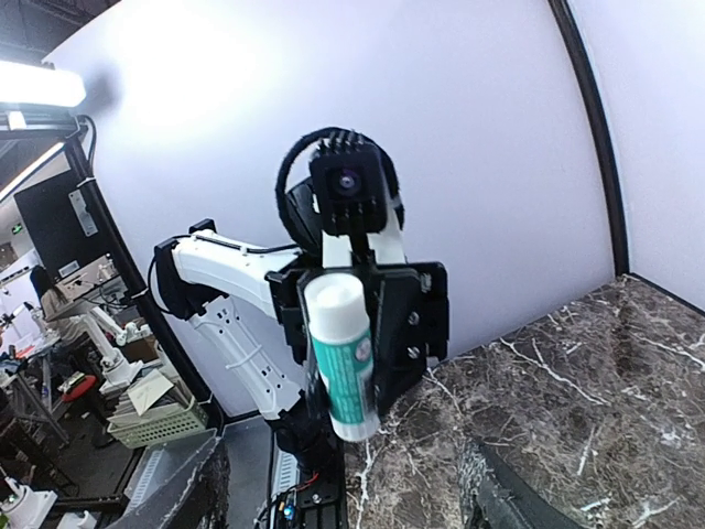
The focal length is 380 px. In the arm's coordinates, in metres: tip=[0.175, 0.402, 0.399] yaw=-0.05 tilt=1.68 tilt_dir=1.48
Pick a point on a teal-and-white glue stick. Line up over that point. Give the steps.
Teal-and-white glue stick: at (338, 320)
Spot straight below the gripper: below the picture
Error right in the picture ≈ 0.005 m
Error up in the picture ≈ 0.046 m
Picture right, in the arm's axes = (cos(yaw), sin(yaw)) = (cos(-0.05), sin(-0.05)) = (0.999, -0.050)
Picture up, in the arm's axes = (-sin(yaw), cos(yaw)) = (0.050, 0.999)
Move = error right × picture right + error up × picture up = 0.005 × (0.999, -0.050) + 0.046 × (0.050, 0.999) = (0.007, 0.046) m
New position = tip + move = (0.175, 0.402) + (0.007, 0.046) = (0.182, 0.448) m
Distance to move = √(0.007² + 0.046²) = 0.047 m
Lined up to begin with (within 0.02 m)? 0.047 ≥ 0.02, so no
